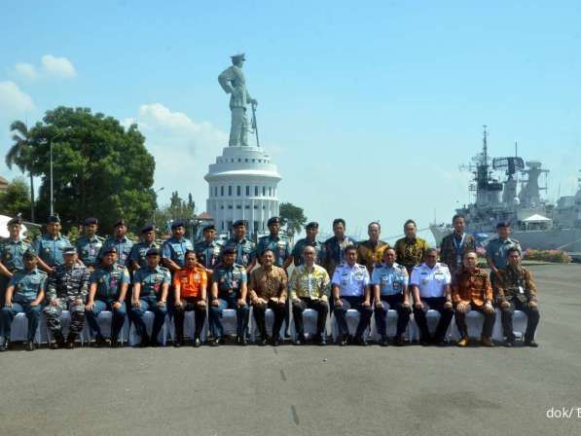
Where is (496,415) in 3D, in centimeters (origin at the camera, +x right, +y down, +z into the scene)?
(180, 172, 589)

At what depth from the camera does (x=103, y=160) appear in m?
49.0

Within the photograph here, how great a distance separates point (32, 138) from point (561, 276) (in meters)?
40.1

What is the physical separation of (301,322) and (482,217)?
64908 mm

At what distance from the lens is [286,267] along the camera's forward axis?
10813mm

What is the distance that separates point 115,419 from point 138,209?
4720 centimetres

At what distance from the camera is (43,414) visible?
5.87 metres

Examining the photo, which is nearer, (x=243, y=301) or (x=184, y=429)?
(x=184, y=429)

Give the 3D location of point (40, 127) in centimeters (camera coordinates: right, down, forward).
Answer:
(-1918, -690, 5132)

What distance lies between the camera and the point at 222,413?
5914mm

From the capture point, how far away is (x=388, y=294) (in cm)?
997

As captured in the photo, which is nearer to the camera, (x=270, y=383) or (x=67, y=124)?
(x=270, y=383)

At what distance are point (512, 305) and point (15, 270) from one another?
285 inches

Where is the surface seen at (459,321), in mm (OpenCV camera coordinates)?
(2433, 1490, 9697)

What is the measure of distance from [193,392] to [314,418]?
1.48 meters

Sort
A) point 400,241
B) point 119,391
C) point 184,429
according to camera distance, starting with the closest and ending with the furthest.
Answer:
point 184,429 < point 119,391 < point 400,241

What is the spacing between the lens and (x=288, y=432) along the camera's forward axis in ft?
17.6

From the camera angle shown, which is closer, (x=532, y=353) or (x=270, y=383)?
(x=270, y=383)

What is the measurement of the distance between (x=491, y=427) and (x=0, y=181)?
73.2 meters

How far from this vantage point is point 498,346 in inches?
378

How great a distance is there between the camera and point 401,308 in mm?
9686

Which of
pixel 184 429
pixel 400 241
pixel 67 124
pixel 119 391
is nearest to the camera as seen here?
pixel 184 429

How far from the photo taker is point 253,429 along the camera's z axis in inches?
213
